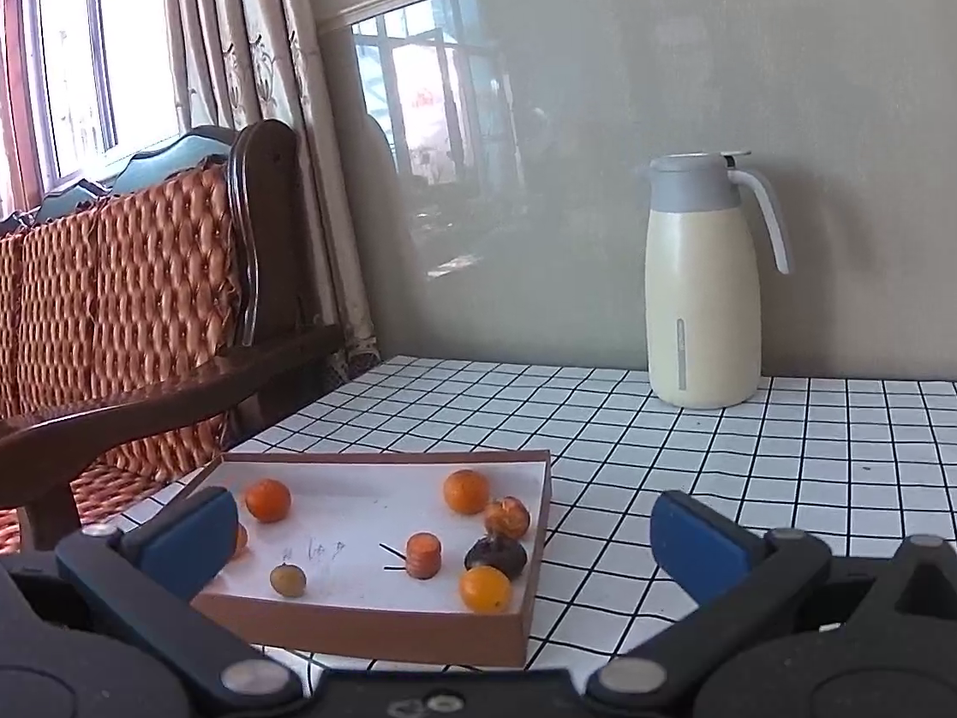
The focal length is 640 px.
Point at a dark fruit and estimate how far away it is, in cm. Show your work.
Pixel: (496, 555)
Opposite edges: (471, 547), (526, 562)
Size in the image = √((526 − 471)² + (562 − 547)²) = 57 px
True size ≈ 4.2 cm
Depth = focal length × true size / size in the image = 640 × 4.2 / 57 = 47.2 cm
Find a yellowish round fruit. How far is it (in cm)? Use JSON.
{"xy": [286, 581], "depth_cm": 45.7}
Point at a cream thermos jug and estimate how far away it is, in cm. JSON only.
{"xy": [706, 285], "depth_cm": 63.2}
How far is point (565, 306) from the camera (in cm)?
88.7
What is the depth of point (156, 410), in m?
0.722
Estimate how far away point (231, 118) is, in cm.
100.7
